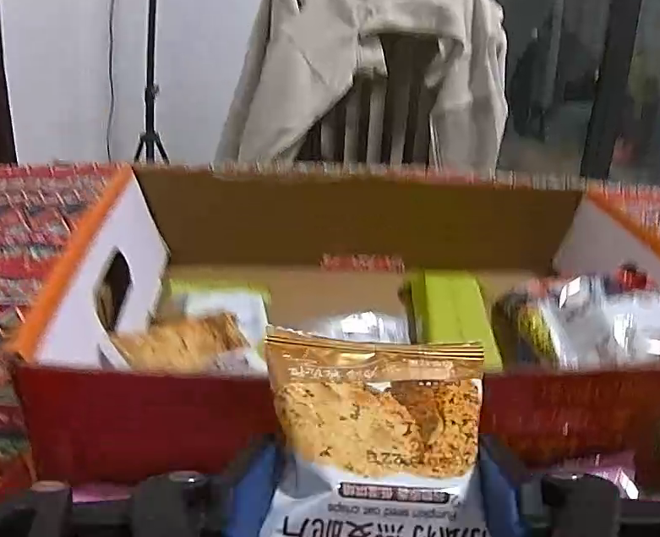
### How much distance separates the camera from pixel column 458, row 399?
It's roughly 13.9 cm from the lens.

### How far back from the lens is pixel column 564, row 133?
About 228.9 cm from the camera.

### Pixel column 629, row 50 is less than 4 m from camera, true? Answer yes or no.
Yes

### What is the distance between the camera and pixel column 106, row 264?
That's 31.3 cm.

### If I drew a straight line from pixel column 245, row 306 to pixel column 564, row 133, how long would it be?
Roughly 224.0 cm.

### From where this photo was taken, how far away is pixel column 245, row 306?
Pixel column 245, row 306 sits about 33.4 cm away.

